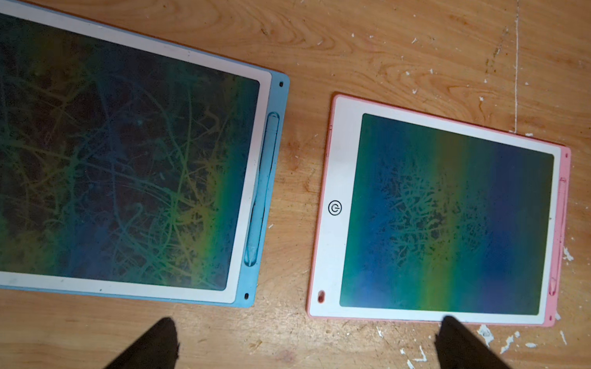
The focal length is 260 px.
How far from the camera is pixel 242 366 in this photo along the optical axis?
0.740 ft

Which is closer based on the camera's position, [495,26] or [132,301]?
[132,301]

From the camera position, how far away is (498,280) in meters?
0.268

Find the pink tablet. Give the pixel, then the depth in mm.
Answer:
[338, 167], 237 mm

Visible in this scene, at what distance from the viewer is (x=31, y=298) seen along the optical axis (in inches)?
7.85

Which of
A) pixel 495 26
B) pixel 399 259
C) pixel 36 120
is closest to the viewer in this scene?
pixel 36 120

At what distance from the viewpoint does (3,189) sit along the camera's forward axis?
19.3cm

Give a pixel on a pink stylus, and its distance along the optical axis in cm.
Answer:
[560, 235], 28.1 cm

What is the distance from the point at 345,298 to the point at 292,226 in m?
0.079

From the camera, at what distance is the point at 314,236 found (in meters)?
0.237

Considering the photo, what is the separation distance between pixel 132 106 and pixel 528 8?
407mm

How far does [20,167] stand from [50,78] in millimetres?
63

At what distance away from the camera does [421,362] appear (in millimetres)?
256

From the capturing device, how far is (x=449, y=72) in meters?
0.260

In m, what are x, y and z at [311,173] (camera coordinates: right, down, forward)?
(0.015, -0.010, 0.236)

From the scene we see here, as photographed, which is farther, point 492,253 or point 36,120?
point 492,253

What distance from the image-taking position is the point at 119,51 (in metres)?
0.205

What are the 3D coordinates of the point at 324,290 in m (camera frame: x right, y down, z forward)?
(0.026, 0.089, 0.234)

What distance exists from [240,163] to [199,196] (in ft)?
0.133

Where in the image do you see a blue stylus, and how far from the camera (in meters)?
(262,191), 0.224 meters
